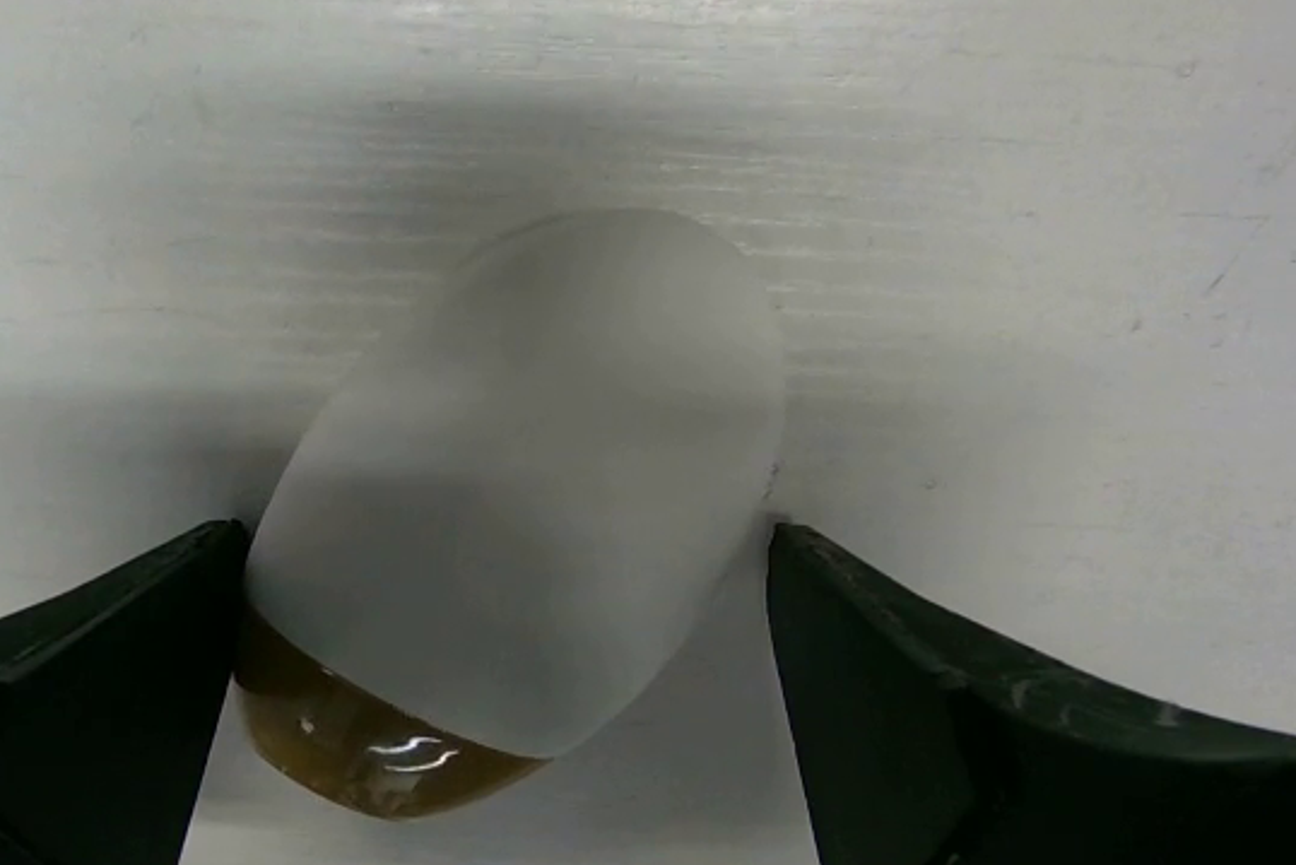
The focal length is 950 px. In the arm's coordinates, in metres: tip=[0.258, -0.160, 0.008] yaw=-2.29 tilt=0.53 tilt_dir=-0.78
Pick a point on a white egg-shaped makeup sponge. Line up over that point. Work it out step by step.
White egg-shaped makeup sponge: pixel (509, 519)
Spot straight below the gripper: (501, 544)
Gap right in the picture ≈ 0.001 m
Gap up in the picture ≈ 0.008 m
Picture right, in the arm's axes = (cos(yaw), sin(yaw)) = (cos(-2.29), sin(-2.29)) = (-0.659, -0.752)
Picture up, in the arm's axes = (-sin(yaw), cos(yaw)) = (0.752, -0.659)
Move = gap right × picture right + gap up × picture up = 0.001 × (-0.659, -0.752) + 0.008 × (0.752, -0.659) = (0.005, -0.006) m
Target = tip + move = (0.258, -0.160) + (0.005, -0.006) = (0.263, -0.166) m
Distance to move = √(0.005² + (-0.006)²) = 0.008 m
Lined up already (within 0.02 m)? 0.008 < 0.02, so yes
